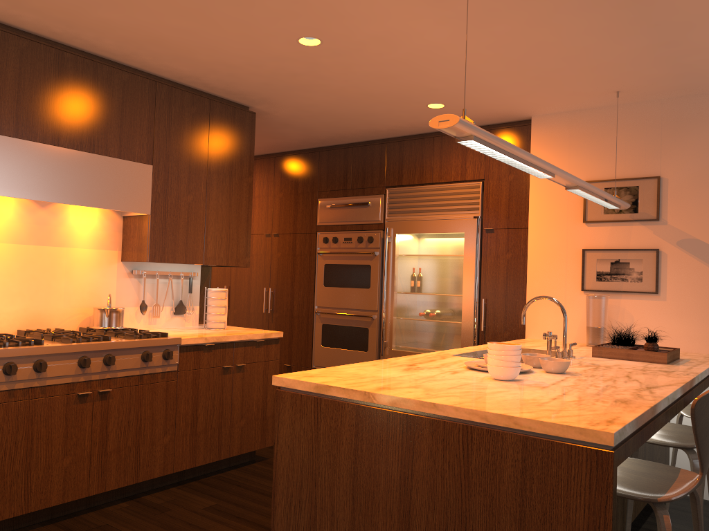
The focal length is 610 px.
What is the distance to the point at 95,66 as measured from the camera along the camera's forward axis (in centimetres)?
362

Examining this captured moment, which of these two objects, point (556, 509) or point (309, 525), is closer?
point (556, 509)

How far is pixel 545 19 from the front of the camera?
9.68ft

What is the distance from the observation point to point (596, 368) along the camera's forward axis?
3.00m

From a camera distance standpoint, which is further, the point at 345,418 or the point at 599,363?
the point at 599,363

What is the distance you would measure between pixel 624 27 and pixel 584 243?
173 centimetres

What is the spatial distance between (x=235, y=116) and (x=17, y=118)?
1.57 metres

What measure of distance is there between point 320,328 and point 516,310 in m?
1.95

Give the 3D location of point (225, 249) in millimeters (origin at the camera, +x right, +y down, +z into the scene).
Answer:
(-935, -113, 4444)

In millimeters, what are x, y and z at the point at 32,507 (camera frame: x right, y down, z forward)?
(-1584, 1192, 3025)

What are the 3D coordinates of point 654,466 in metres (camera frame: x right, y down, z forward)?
(1.07, 0.72, 2.19)

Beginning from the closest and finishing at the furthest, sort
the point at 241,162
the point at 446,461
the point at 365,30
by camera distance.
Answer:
1. the point at 446,461
2. the point at 365,30
3. the point at 241,162

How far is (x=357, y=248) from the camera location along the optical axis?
563cm

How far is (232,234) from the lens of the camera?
4.50 metres

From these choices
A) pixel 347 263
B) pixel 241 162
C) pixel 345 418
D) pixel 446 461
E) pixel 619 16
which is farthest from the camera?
pixel 347 263

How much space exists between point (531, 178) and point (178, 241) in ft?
8.57

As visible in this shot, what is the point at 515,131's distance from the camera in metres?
4.76

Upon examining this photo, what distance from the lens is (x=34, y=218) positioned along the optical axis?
12.0ft

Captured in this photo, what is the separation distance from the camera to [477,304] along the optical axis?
489 cm

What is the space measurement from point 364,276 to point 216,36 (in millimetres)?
2734

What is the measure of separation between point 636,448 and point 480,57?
237cm

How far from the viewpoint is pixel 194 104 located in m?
4.21

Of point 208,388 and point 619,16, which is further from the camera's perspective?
point 208,388
